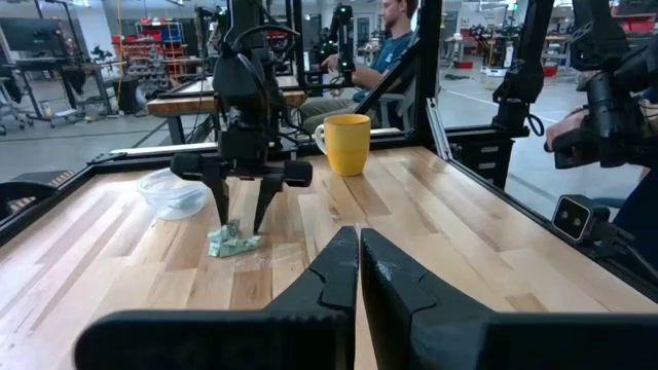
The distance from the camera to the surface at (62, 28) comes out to 3.99 m.
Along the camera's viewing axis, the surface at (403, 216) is 0.49 m out.
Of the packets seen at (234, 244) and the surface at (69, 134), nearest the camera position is the packets seen at (234, 244).
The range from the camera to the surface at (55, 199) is 0.56 m.
